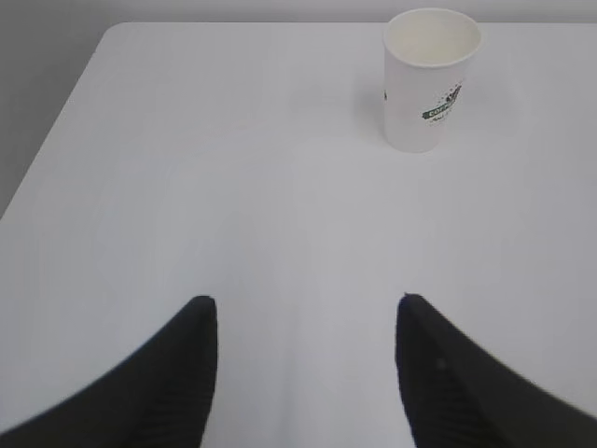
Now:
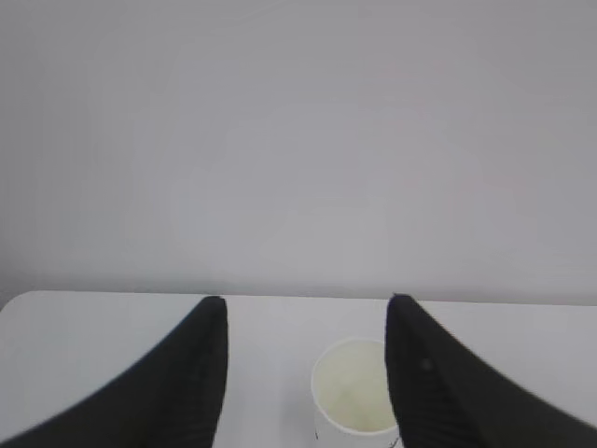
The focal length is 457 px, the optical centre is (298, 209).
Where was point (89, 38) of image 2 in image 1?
out of view
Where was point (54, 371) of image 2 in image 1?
[156, 76]
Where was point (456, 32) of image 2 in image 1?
out of view
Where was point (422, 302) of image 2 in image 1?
[489, 21]
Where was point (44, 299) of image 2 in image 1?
[133, 27]
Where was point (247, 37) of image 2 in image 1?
out of view
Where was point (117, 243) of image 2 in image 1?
out of view
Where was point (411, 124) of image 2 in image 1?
out of view
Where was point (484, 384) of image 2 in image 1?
on the gripper
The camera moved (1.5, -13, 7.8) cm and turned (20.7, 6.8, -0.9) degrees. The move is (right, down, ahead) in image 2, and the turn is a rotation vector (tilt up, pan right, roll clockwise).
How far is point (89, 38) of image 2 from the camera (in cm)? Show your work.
In image 1: out of view, so can't triangulate
Depth by eye ≈ 42.7 cm
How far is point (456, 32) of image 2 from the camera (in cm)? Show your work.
In image 1: out of view, so can't triangulate
Depth by eye ≈ 42.0 cm
